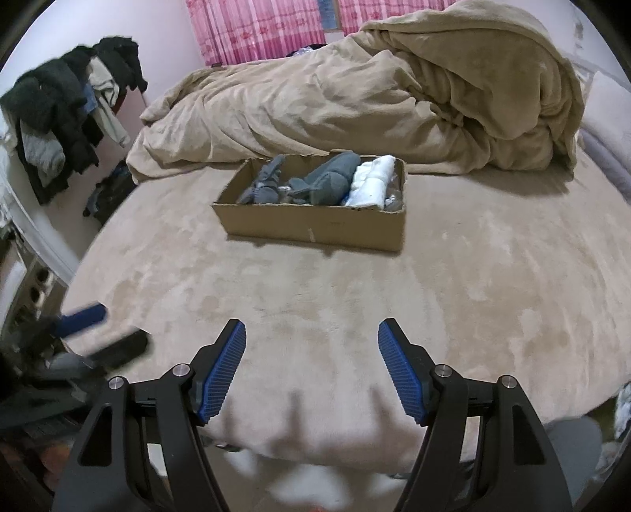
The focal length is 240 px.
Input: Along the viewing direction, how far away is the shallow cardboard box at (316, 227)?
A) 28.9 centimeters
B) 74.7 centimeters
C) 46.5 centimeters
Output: A) 28.9 centimeters
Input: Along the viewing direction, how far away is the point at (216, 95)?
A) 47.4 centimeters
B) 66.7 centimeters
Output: A) 47.4 centimeters
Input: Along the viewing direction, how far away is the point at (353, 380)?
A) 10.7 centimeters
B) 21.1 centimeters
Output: B) 21.1 centimeters
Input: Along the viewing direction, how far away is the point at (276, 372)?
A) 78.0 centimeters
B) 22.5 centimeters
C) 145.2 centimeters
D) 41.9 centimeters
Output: B) 22.5 centimeters
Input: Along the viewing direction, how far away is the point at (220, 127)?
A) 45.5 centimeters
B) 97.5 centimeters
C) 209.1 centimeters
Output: A) 45.5 centimeters
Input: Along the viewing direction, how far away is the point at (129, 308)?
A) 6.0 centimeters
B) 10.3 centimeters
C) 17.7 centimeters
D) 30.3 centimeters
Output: D) 30.3 centimeters
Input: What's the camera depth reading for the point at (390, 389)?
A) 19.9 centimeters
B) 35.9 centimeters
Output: A) 19.9 centimeters
